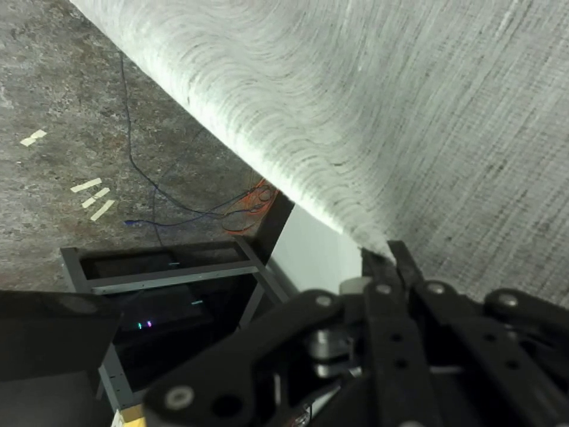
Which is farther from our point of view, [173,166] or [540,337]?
[173,166]

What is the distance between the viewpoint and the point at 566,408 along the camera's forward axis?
7.2 centimetres

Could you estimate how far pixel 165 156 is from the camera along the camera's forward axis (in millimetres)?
1671

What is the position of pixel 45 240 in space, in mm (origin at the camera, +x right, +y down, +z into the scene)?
(-868, 98, 1618)

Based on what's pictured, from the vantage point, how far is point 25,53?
1.24 meters

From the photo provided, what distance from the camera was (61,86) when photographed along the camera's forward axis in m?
1.34

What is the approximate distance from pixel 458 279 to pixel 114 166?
1583 mm

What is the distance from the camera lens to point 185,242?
78.53 inches

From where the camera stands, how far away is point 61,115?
1.39 m

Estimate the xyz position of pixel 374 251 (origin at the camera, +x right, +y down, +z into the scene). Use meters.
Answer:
(0.033, 0.014, 0.157)

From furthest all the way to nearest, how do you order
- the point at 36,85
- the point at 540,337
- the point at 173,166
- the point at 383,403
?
the point at 173,166 > the point at 36,85 > the point at 540,337 > the point at 383,403

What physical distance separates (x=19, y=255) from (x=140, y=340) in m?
0.54

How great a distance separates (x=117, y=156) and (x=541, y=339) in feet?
5.31

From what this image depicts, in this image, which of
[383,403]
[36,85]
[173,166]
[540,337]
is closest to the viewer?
[383,403]

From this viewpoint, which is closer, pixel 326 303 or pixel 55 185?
pixel 326 303

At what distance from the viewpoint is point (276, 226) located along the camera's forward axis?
2.13 metres

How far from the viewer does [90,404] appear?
164.8 centimetres

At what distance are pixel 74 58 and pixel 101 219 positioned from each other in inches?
24.22

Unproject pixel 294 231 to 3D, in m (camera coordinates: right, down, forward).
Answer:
(0.050, 0.087, 2.073)

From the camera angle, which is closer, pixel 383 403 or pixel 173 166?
pixel 383 403

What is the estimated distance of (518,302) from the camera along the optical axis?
0.12 meters

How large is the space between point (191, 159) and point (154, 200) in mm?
220

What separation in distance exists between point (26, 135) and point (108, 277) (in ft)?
1.87
